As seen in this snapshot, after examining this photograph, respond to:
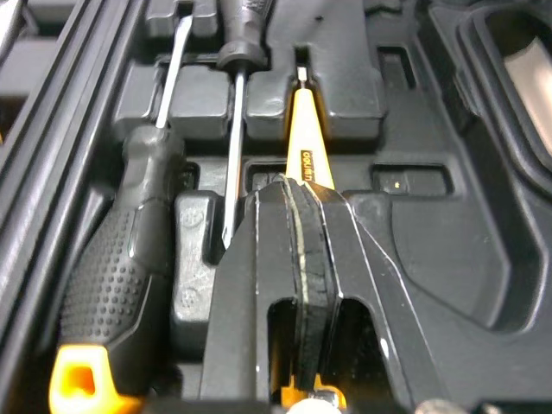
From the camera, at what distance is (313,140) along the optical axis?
0.346 feet

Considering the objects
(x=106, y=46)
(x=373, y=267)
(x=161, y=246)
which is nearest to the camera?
(x=373, y=267)

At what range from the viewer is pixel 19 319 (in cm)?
7.8

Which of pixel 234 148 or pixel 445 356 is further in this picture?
pixel 234 148

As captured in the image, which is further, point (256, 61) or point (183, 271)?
point (256, 61)

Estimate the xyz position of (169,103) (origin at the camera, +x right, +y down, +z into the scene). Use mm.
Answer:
(-35, -34, 111)

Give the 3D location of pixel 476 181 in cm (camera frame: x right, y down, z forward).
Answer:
(6.5, -0.8, 10.9)

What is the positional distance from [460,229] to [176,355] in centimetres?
8.7

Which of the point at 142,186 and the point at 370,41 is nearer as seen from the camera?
the point at 142,186

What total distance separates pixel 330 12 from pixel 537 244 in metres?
0.111

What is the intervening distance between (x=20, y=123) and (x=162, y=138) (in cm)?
4.3

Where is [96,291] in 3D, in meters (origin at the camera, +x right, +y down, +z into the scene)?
(-0.039, 0.018, 0.073)

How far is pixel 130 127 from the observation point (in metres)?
0.109

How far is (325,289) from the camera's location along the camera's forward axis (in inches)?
2.21

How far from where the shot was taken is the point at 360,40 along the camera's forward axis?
0.414ft

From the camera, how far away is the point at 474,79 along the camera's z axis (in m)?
0.116

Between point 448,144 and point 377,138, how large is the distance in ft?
0.086

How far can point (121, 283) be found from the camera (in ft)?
0.244

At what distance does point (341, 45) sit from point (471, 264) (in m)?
0.088

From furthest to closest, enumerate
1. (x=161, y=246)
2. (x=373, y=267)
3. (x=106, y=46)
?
(x=106, y=46)
(x=161, y=246)
(x=373, y=267)

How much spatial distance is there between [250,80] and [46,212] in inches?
2.93

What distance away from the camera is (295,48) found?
126mm

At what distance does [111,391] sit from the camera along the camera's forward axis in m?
0.066
